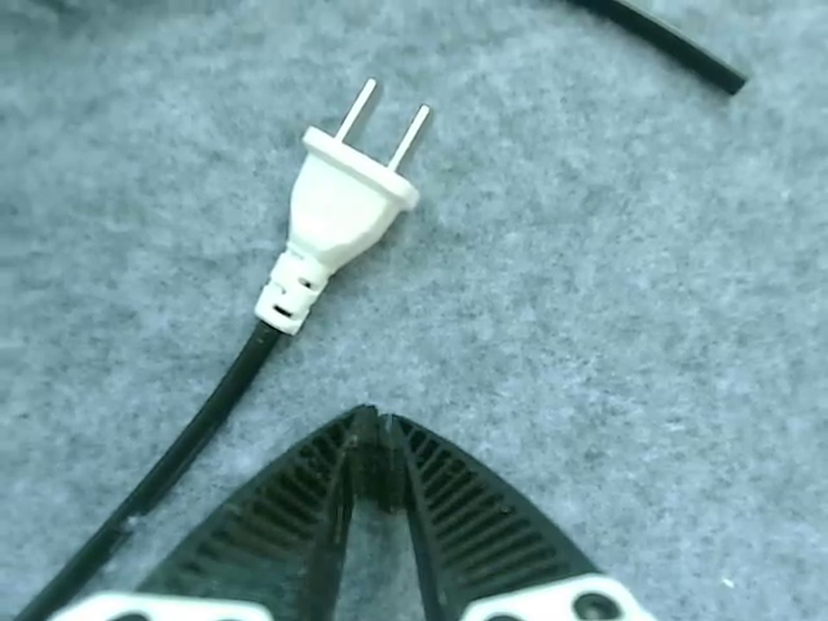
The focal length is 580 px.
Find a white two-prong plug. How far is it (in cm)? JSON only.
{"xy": [349, 197], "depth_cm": 11.4}
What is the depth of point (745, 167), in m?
0.13
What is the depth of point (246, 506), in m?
0.09
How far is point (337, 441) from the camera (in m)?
0.11
